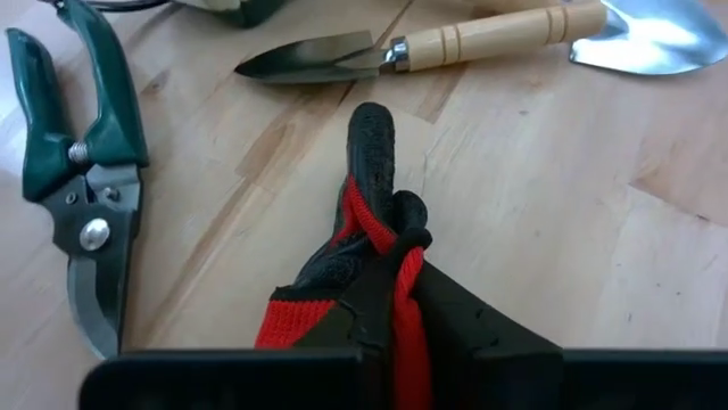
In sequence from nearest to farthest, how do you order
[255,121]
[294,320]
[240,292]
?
[294,320]
[240,292]
[255,121]

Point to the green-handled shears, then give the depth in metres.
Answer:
(79,171), 0.147 metres

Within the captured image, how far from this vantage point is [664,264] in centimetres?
14.2

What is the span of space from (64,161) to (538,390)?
7.05 inches

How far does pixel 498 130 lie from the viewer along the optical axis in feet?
0.536

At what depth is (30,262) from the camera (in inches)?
5.50

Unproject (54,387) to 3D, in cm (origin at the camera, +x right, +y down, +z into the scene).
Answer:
(-10.7, 6.1, 12.4)

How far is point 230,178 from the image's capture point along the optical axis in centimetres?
15.4

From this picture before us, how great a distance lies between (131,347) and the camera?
13.0cm

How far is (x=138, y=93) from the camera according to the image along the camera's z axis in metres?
0.169

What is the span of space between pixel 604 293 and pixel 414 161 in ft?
0.293

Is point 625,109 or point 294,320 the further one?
point 625,109

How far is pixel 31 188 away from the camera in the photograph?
0.142m

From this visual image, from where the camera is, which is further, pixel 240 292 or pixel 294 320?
pixel 240 292

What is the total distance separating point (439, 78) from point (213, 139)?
107 millimetres

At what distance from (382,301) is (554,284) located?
93 mm

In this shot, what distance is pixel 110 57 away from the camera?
0.508 ft

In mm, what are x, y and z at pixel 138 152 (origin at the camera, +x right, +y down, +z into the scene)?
(-91, -22, 145)

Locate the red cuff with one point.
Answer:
[288, 328]
